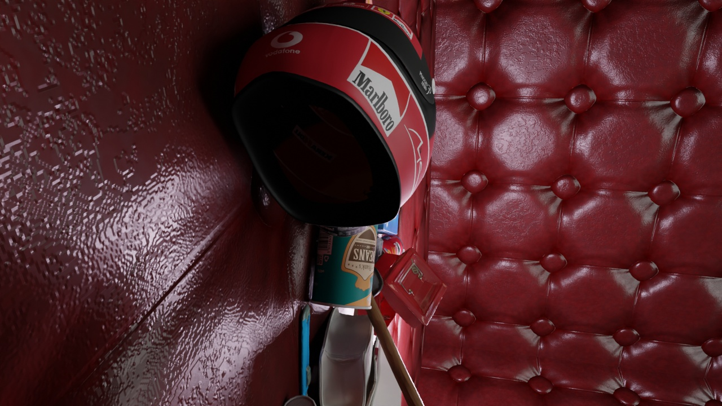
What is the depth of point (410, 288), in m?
1.02
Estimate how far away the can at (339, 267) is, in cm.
84.3
